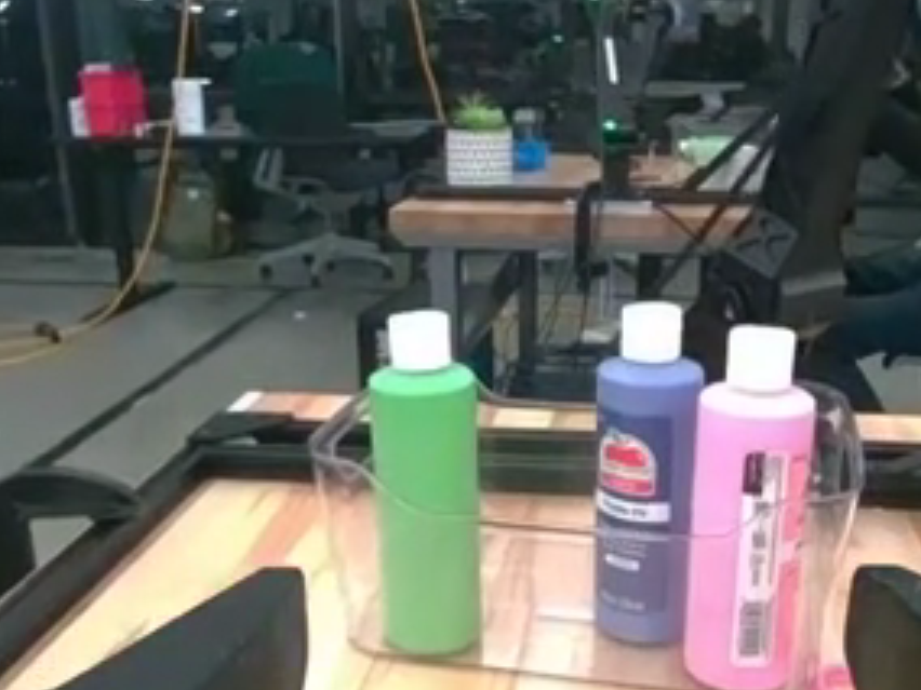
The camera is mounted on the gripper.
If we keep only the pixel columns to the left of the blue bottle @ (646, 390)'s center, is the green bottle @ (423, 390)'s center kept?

yes

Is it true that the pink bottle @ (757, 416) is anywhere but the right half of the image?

no

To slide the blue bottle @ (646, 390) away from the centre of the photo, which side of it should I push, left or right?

left

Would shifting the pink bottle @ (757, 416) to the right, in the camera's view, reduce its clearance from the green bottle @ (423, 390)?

no

